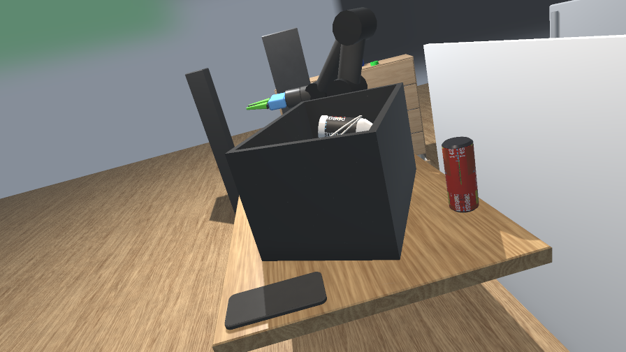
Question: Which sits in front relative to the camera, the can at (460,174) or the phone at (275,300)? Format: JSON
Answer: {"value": "phone"}

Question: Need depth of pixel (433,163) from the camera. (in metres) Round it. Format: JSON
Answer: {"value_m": 2.47}

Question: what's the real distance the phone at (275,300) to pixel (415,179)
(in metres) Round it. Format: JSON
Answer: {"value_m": 0.46}

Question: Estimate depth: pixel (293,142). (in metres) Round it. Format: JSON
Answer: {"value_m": 0.57}

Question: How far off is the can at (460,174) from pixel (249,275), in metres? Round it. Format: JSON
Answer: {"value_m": 0.42}

